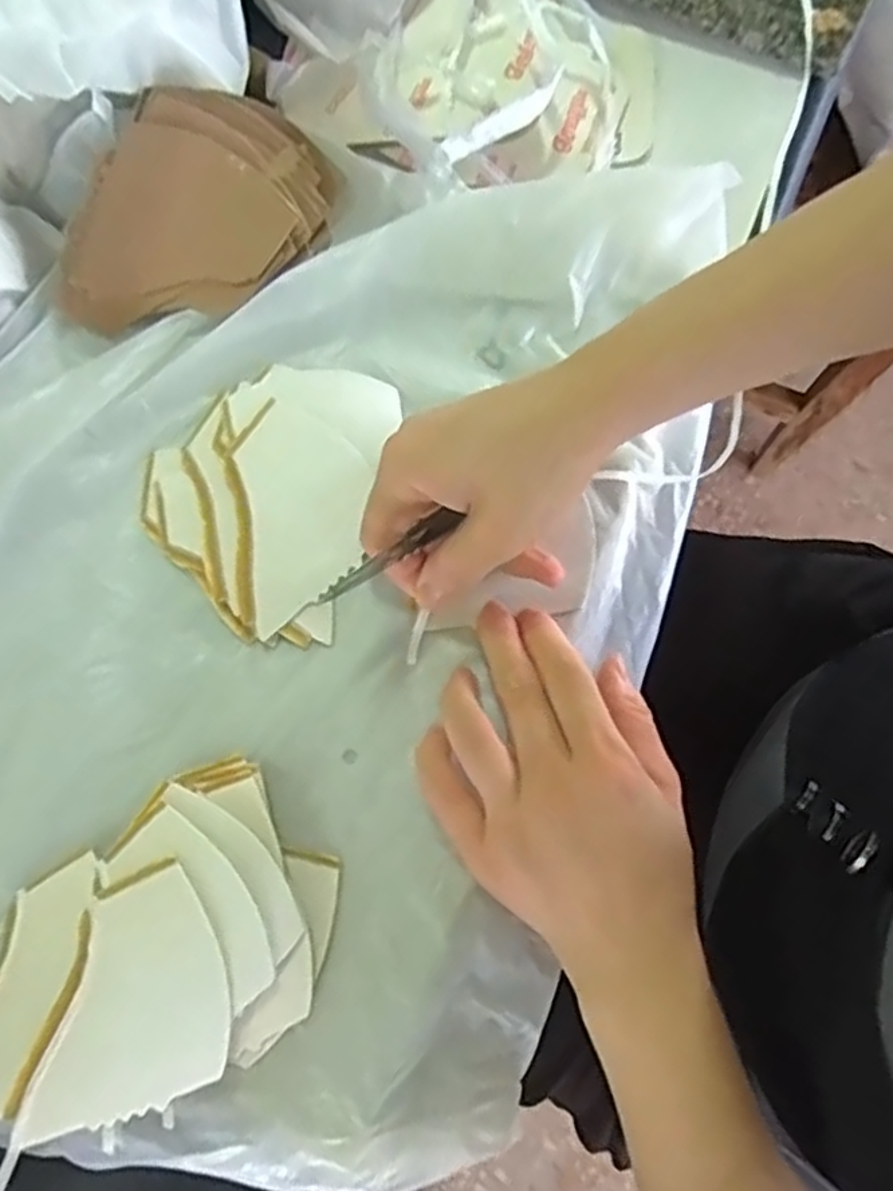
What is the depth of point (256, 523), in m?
0.359
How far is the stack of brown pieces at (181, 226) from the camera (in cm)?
38.0
